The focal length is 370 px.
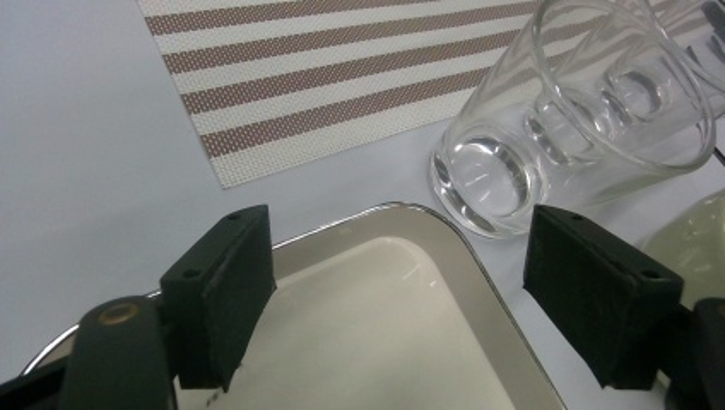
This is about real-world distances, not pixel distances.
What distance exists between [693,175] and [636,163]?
0.22 metres

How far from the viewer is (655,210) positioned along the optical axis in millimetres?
231

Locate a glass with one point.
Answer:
(583, 111)

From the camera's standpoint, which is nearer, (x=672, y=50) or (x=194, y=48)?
(x=672, y=50)

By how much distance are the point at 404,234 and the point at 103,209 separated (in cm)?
11.5

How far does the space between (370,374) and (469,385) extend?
0.04 meters

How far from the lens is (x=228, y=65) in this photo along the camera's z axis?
0.567ft

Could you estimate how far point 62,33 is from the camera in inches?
6.07

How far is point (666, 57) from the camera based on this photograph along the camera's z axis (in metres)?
0.14

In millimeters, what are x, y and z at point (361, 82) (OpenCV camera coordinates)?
(0, -64, 195)

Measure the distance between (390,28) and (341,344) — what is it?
17.7 cm

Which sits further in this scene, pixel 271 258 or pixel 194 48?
pixel 194 48

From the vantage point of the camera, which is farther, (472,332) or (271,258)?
(472,332)

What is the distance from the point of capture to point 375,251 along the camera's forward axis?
15.6cm

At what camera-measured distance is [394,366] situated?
0.14 meters

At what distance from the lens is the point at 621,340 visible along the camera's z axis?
0.228ft

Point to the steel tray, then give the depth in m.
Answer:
(377, 327), 0.146 m

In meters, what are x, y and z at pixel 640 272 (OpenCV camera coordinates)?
(0.051, 0.013, 0.068)

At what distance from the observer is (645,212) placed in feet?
0.75
